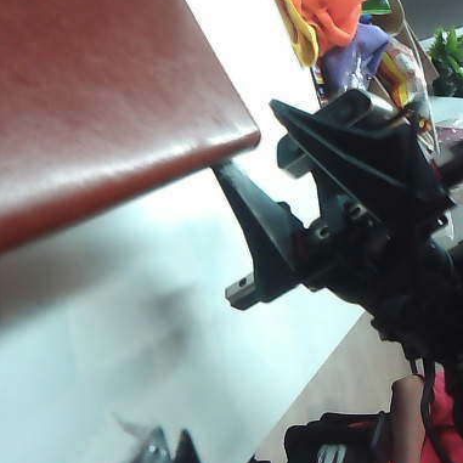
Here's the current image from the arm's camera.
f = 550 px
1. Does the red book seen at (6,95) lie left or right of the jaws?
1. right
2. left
2
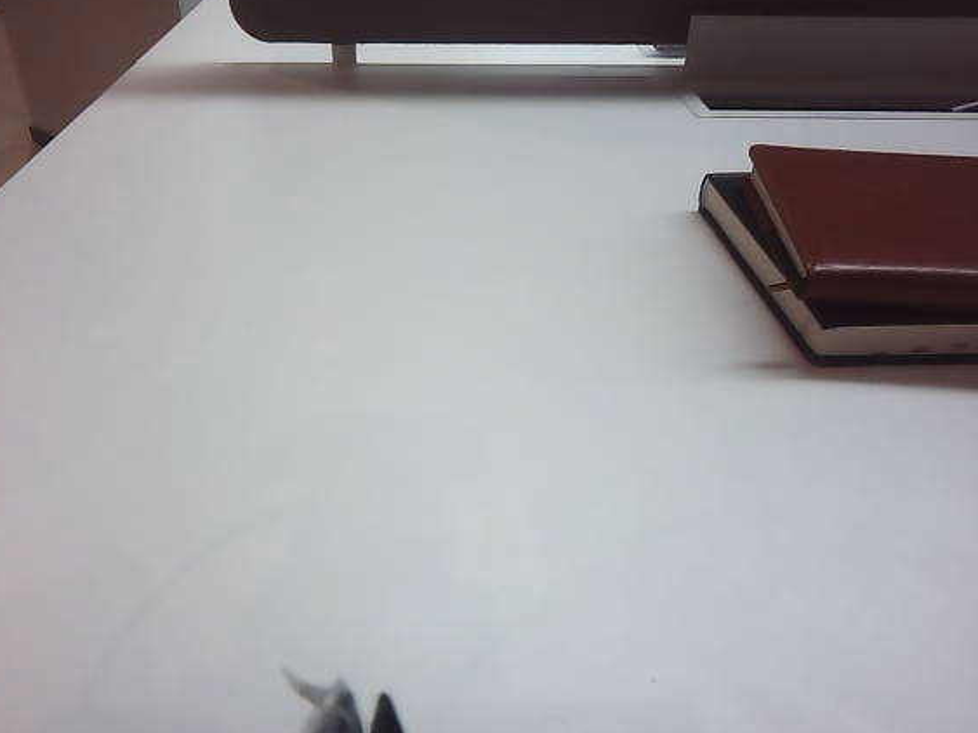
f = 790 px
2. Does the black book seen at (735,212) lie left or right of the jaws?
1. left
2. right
2
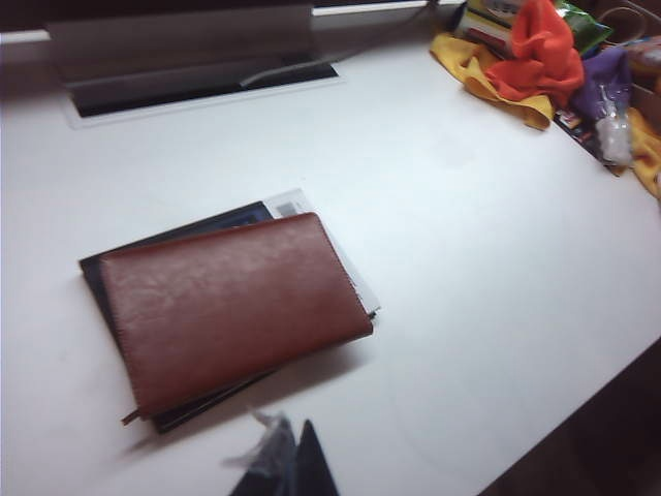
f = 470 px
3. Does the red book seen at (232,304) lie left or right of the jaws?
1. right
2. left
2
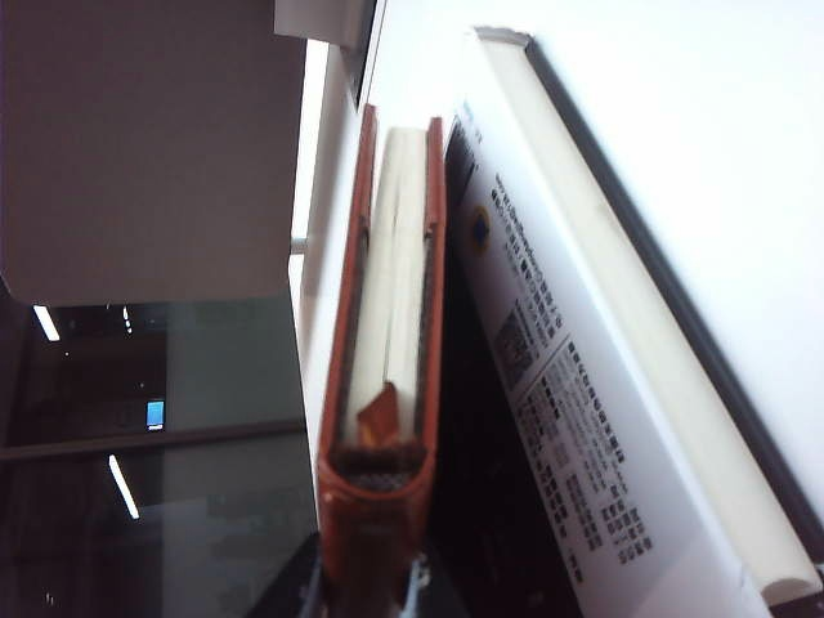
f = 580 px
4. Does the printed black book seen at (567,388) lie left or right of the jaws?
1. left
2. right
2
